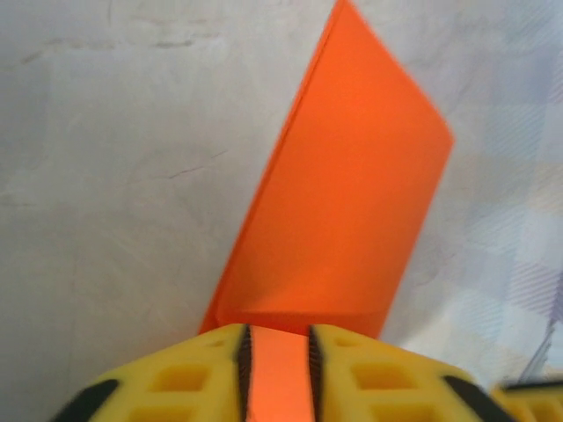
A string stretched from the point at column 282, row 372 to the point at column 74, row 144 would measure 9.6 centimeters.
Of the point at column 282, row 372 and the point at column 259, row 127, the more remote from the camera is the point at column 282, row 372.
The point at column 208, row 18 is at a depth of 7.6 centimeters.
